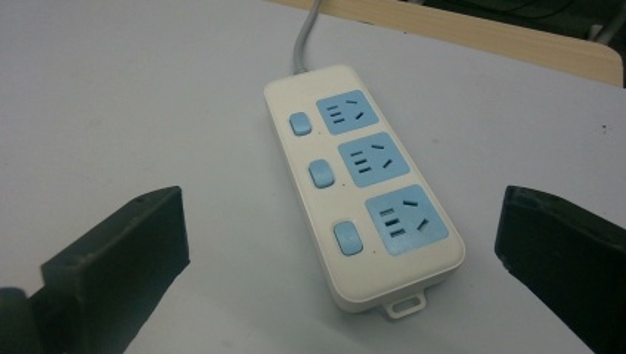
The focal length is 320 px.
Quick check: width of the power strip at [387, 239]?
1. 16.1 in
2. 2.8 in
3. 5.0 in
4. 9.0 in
2.
